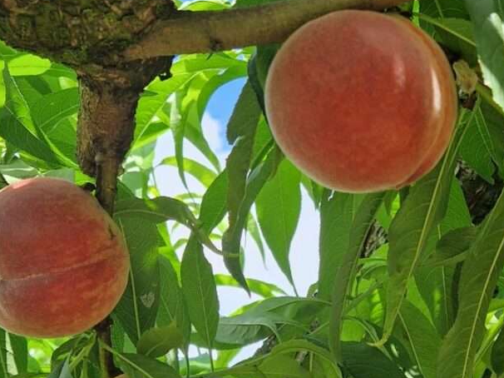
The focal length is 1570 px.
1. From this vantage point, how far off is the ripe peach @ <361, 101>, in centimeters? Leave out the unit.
59.7
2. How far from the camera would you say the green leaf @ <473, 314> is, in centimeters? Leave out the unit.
68.4
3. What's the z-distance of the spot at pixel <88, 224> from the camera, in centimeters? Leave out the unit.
70.8
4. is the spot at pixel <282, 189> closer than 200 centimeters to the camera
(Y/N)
Y
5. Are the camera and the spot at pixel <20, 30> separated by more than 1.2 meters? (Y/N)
N
